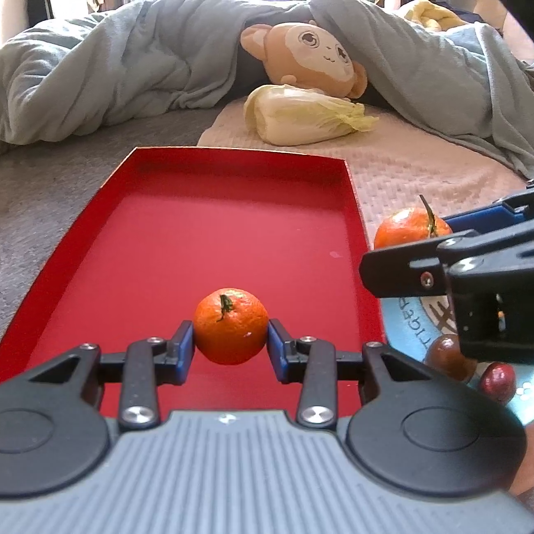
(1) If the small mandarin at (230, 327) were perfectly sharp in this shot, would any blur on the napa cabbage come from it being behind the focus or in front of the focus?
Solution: Behind the focus
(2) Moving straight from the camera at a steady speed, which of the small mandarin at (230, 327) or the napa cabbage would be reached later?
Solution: The napa cabbage
